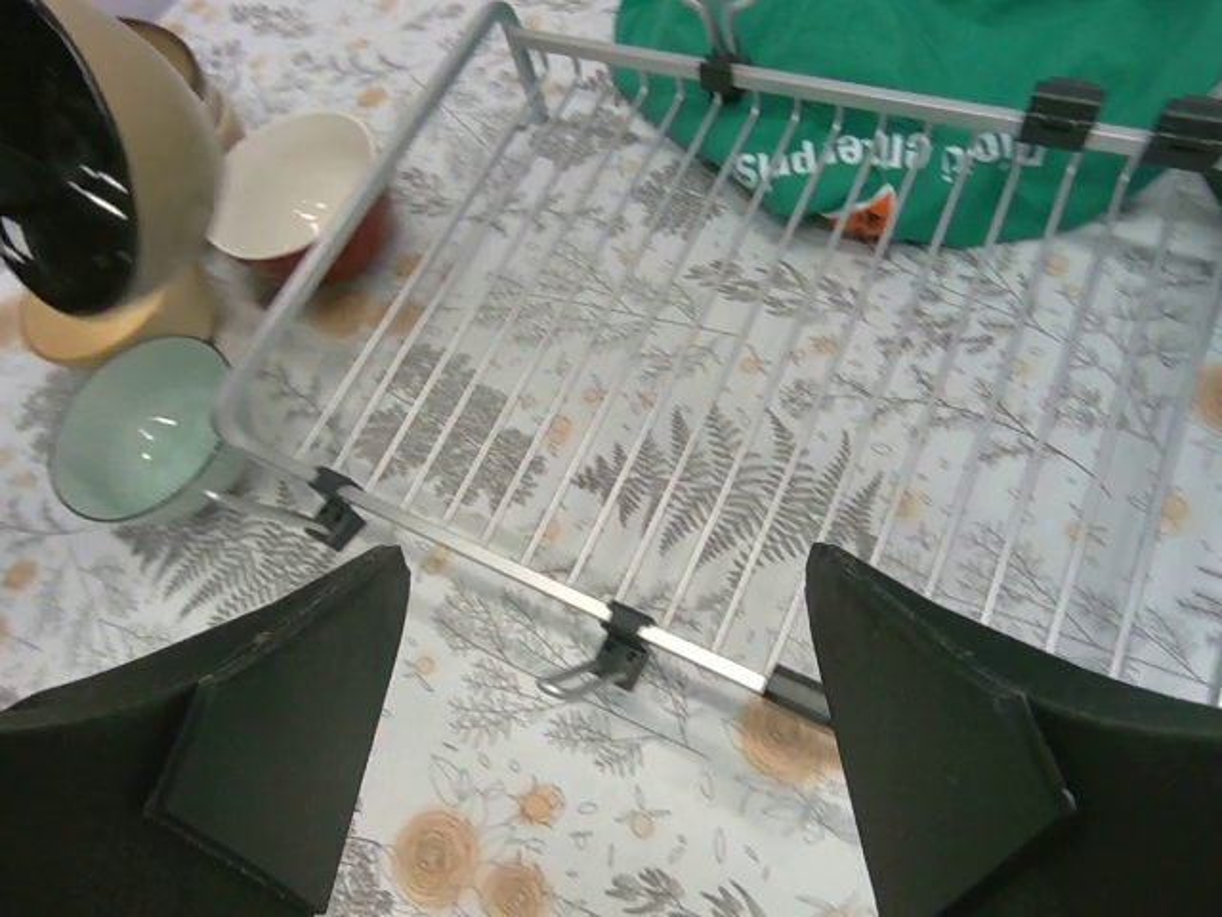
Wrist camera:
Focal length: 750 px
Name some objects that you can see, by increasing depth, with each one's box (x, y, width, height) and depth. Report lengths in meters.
- green fabric bag: [615, 0, 607, 246]; 0.373 m
- metal wire rack: [218, 4, 1004, 710]; 0.423 m

